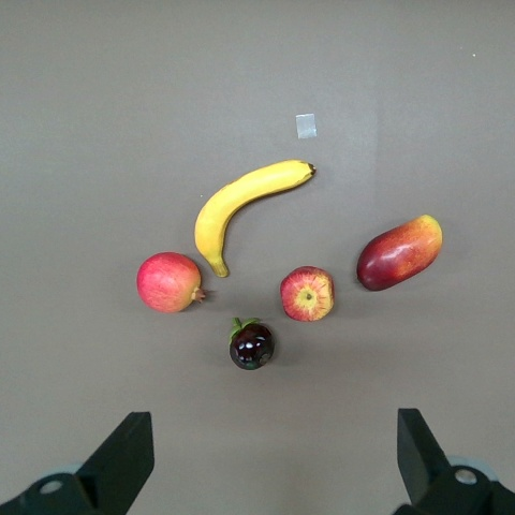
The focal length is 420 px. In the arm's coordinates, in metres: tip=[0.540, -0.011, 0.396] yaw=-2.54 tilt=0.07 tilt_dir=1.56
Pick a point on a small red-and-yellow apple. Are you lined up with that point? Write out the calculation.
Small red-and-yellow apple: pixel (306, 289)
Spot straight below the gripper: (307, 270)
Gap right in the picture ≈ -0.001 m
Gap up in the picture ≈ -0.021 m
Picture right, in the arm's axes = (cos(yaw), sin(yaw)) = (cos(-2.54), sin(-2.54)) = (-0.824, -0.566)
Picture up, in the arm's axes = (-sin(yaw), cos(yaw)) = (0.566, -0.824)
Move = gap right × picture right + gap up × picture up = -0.001 × (-0.824, -0.566) + (-0.021) × (0.566, -0.824) = (-0.011, 0.018) m
Goal = tip + move = (0.540, -0.011) + (-0.011, 0.018) = (0.529, 0.007) m
Length of the move = √((-0.011)² + 0.018²) = 0.021 m
Lined up (within 0.02 m)? 0.021 ≥ 0.02, so no
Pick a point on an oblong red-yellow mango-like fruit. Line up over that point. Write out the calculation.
Oblong red-yellow mango-like fruit: pixel (406, 249)
Spot straight below the gripper: (307, 270)
Gap right in the picture ≈ 0.119 m
Gap up in the picture ≈ 0.025 m
Picture right, in the arm's axes = (cos(yaw), sin(yaw)) = (cos(-2.54), sin(-2.54)) = (-0.824, -0.566)
Picture up, in the arm's axes = (-sin(yaw), cos(yaw)) = (0.566, -0.824)
Move = gap right × picture right + gap up × picture up = 0.119 × (-0.824, -0.566) + 0.025 × (0.566, -0.824) = (-0.084, -0.088) m
Goal = tip + move = (0.540, -0.011) + (-0.084, -0.088) = (0.456, -0.099) m
Length of the move = √((-0.084)² + (-0.088)²) = 0.122 m
Lined up already (within 0.02 m)? 0.122 ≥ 0.02, so no
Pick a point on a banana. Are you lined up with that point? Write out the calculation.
Banana: pixel (282, 176)
Spot straight below the gripper: (307, 270)
Gap right in the picture ≈ -0.030 m
Gap up in the picture ≈ 0.115 m
Picture right, in the arm's axes = (cos(yaw), sin(yaw)) = (cos(-2.54), sin(-2.54)) = (-0.824, -0.566)
Picture up, in the arm's axes = (-sin(yaw), cos(yaw)) = (0.566, -0.824)
Move = gap right × picture right + gap up × picture up = -0.030 × (-0.824, -0.566) + 0.115 × (0.566, -0.824) = (0.090, -0.078) m
Goal = tip + move = (0.540, -0.011) + (0.090, -0.078) = (0.630, -0.089) m
Length of the move = √(0.090² + (-0.078)²) = 0.119 m
Lined up (within 0.02 m)? 0.119 ≥ 0.02, so no
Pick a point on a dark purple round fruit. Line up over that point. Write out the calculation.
Dark purple round fruit: pixel (251, 343)
Spot straight below the gripper: (307, 270)
Gap right in the picture ≈ -0.073 m
Gap up in the picture ≈ -0.094 m
Picture right, in the arm's axes = (cos(yaw), sin(yaw)) = (cos(-2.54), sin(-2.54)) = (-0.824, -0.566)
Picture up, in the arm's axes = (-sin(yaw), cos(yaw)) = (0.566, -0.824)
Move = gap right × picture right + gap up × picture up = -0.073 × (-0.824, -0.566) + (-0.094) × (0.566, -0.824) = (0.007, 0.119) m
Goal = tip + move = (0.540, -0.011) + (0.007, 0.119) = (0.547, 0.108) m
Length of the move = √(0.007² + 0.119²) = 0.119 m
Lined up already (within 0.02 m)? 0.119 ≥ 0.02, so no
